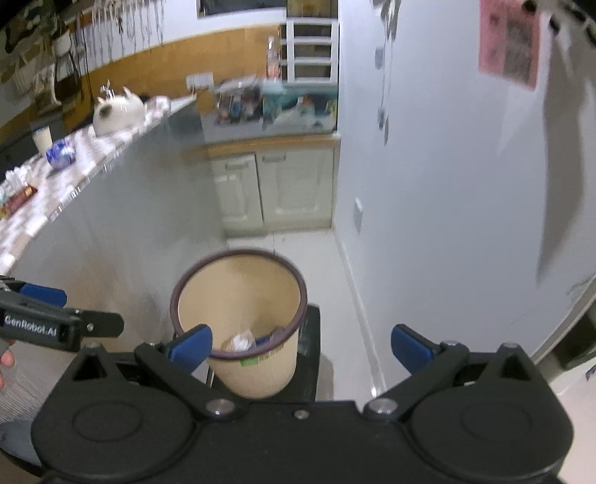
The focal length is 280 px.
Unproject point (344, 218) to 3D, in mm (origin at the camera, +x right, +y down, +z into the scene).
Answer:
(175, -170, 1189)

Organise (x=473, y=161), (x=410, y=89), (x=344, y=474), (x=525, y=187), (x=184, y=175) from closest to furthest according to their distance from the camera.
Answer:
1. (x=344, y=474)
2. (x=525, y=187)
3. (x=473, y=161)
4. (x=410, y=89)
5. (x=184, y=175)

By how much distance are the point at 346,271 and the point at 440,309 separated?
0.762m

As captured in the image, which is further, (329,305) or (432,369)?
(329,305)

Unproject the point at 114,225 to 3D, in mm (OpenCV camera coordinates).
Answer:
(-346, -60, 419)

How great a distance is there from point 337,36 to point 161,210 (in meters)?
0.941

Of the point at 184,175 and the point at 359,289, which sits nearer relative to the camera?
the point at 184,175

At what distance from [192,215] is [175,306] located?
0.469 m

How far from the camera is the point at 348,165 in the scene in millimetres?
1035

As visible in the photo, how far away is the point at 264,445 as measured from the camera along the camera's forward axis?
0.044 m

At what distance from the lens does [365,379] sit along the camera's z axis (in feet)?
2.802

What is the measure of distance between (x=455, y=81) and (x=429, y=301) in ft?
1.306

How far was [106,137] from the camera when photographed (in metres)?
0.555

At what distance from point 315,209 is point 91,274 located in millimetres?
1127

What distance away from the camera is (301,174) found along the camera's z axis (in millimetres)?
1229

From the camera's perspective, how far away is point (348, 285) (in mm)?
1171

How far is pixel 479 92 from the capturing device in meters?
0.265

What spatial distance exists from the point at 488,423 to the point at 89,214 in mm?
497

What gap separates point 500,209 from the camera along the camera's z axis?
277 millimetres

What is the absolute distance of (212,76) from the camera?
133.2cm

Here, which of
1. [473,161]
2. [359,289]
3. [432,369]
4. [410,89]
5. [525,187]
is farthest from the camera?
[359,289]

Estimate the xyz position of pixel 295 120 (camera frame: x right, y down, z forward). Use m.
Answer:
(-0.035, -0.591, 1.093)

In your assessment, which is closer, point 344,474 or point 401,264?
point 344,474
